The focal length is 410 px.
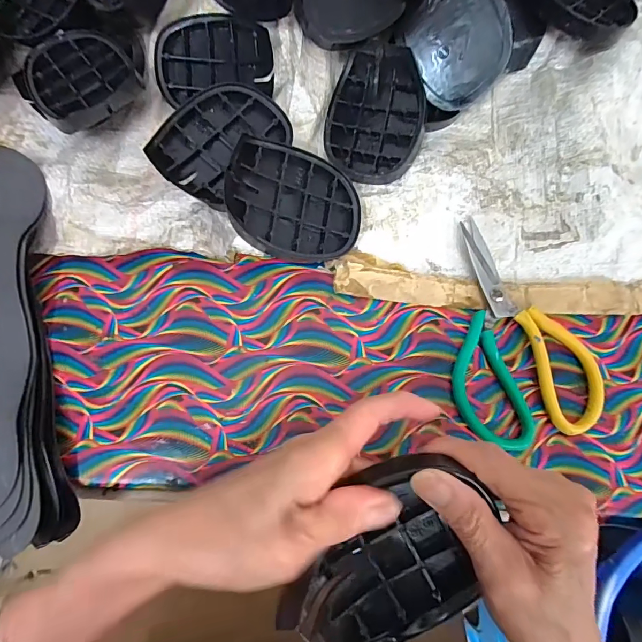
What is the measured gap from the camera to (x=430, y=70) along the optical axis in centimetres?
36.9

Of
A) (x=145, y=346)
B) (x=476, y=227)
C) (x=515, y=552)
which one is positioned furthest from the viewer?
(x=476, y=227)

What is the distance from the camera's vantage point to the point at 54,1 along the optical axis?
1.267 ft

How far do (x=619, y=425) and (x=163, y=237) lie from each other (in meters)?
0.399

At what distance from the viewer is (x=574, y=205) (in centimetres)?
35.4

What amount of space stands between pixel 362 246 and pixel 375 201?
43mm

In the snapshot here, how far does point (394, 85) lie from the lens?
0.378 metres

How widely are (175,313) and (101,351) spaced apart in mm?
64

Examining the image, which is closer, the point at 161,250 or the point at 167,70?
the point at 161,250

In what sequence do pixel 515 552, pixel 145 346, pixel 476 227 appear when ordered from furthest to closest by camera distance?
pixel 476 227 → pixel 145 346 → pixel 515 552

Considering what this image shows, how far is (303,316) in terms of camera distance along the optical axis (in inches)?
13.32

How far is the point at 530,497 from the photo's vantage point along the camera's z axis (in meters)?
0.192

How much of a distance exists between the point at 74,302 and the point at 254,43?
0.911 ft

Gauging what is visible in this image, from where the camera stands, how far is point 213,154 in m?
0.338

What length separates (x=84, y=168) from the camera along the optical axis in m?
0.369

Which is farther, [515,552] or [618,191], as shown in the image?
[618,191]

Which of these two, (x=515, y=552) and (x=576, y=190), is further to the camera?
(x=576, y=190)

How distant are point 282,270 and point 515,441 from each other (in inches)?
9.10

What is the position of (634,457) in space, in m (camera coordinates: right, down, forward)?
(0.242, 0.105, 0.313)

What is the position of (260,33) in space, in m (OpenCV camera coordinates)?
(-0.054, -0.254, 0.360)

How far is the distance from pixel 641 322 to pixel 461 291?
15.6 cm

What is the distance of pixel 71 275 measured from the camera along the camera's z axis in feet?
1.120

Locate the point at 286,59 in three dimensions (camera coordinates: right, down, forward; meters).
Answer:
(-0.031, -0.239, 0.370)
